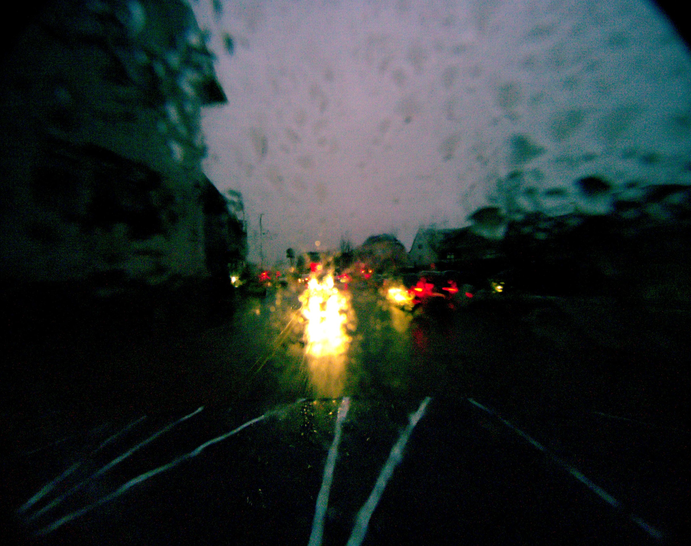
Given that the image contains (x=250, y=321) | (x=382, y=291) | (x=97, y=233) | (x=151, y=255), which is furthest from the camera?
(x=382, y=291)

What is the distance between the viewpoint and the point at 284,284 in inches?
1193

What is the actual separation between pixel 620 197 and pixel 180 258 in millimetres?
46664

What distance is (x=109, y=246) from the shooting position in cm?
421

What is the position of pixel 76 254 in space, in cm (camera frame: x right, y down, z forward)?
(-418, -33, 375)

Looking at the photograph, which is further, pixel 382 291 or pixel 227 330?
pixel 382 291

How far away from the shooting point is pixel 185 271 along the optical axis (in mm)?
5836

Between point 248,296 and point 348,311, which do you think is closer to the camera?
point 348,311

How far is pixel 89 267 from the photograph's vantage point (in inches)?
154

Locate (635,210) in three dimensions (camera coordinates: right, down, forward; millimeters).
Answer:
(30643, -6881, 25770)

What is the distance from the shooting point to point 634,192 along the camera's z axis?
29.3 meters

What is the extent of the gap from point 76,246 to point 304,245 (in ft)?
158

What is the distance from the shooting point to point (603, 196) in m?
32.0

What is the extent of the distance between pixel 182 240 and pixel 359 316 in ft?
20.6

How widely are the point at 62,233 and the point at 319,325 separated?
6105mm

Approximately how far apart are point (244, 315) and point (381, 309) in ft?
19.2

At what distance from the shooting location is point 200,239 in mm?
6316

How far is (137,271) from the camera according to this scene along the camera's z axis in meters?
4.67

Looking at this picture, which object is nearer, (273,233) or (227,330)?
(227,330)

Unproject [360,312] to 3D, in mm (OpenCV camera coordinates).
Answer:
(577, 1592, 10474)

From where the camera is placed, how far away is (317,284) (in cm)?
1938

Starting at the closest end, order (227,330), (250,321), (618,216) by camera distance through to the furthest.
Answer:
1. (227,330)
2. (250,321)
3. (618,216)

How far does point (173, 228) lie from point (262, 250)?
22.4 metres
